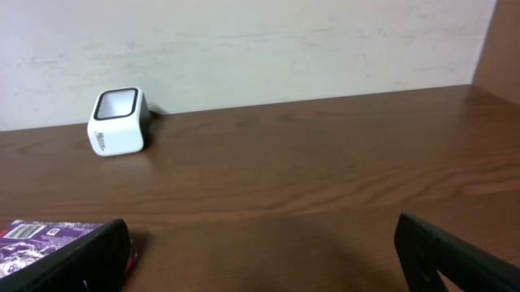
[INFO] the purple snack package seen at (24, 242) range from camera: 236 mm
